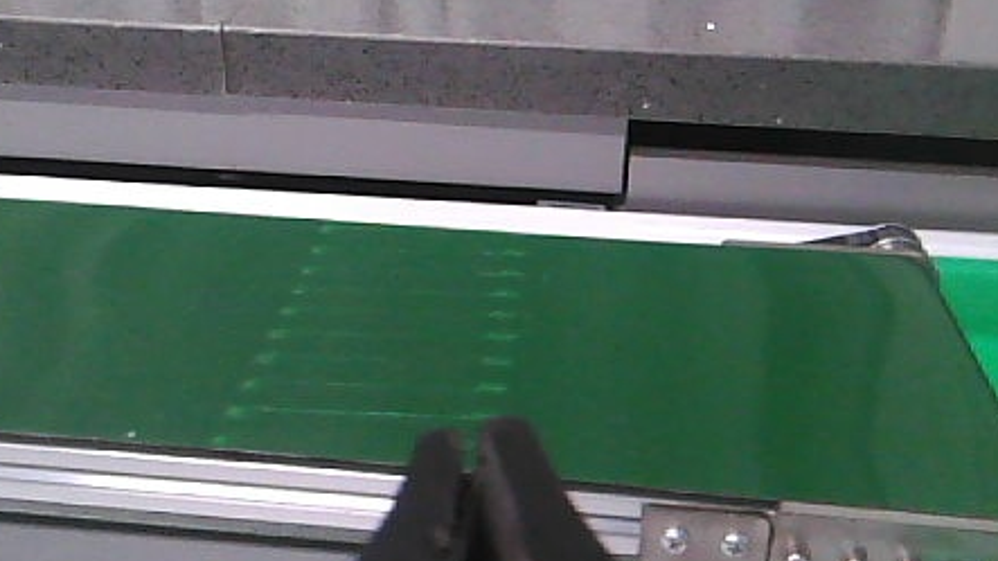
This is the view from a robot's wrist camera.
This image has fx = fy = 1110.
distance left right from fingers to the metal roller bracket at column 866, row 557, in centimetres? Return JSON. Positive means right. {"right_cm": 10.1}
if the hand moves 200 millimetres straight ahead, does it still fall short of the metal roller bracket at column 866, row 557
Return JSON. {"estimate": false}
